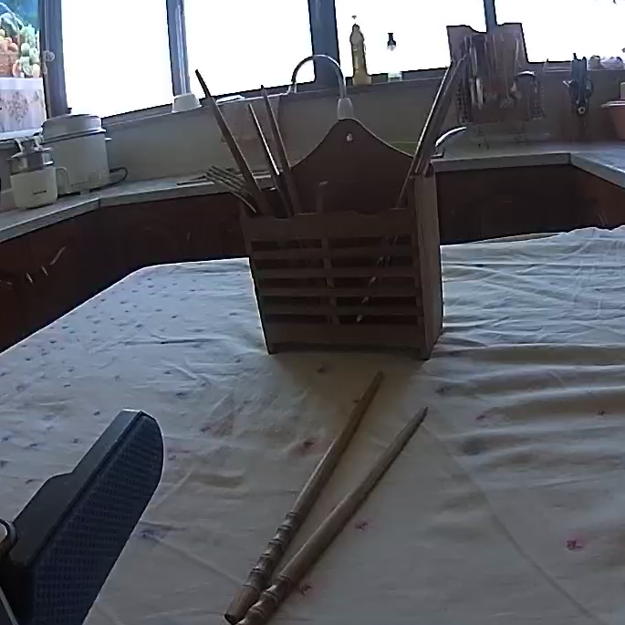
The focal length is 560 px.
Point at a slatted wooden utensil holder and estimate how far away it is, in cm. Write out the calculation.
Location: (347, 274)
Endpoints: (335, 124), (346, 348)
Span in the image = √((346 - 335)² + (348 - 124)²) = 224 px
True span ≈ 19.2 cm
Distance from the camera = focal length × true span / span in the image = 560 × 19.2 / 224 = 48.0 cm
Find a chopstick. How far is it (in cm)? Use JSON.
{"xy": [327, 463], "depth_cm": 29.6}
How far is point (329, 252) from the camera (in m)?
0.44
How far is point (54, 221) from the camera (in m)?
1.41
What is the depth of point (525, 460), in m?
0.29
